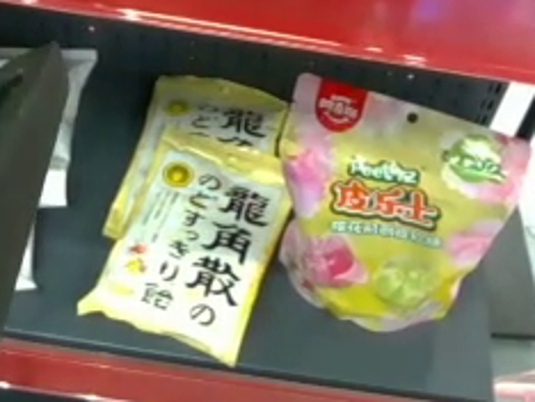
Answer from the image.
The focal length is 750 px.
Query: The yellow snack bag at (206, 222) stays put; if you carried the pink-and-green snack bag at (401, 199) there, would you move it right or left across the image?
(A) right
(B) left
Result: B
Query: Is the yellow snack bag at (206, 222) wider than 0.3 m across?
(A) No
(B) Yes
Result: A
